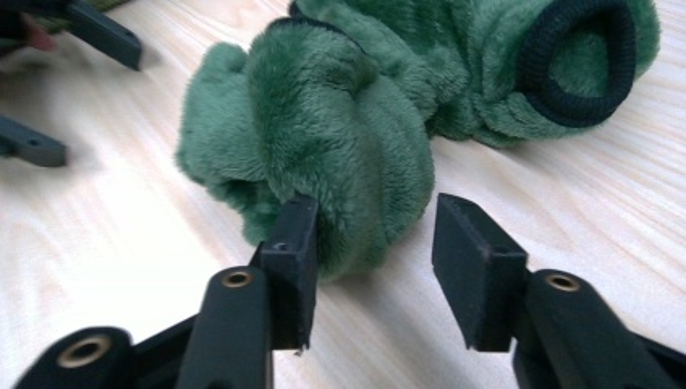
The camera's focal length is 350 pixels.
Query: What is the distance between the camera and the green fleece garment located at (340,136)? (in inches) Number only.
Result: 4.2
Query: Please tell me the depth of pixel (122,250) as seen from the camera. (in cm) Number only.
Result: 15.9
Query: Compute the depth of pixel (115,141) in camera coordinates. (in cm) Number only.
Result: 19.7
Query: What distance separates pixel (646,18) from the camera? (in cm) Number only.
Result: 14.3
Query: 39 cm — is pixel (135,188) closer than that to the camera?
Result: yes
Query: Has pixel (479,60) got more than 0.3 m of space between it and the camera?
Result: no
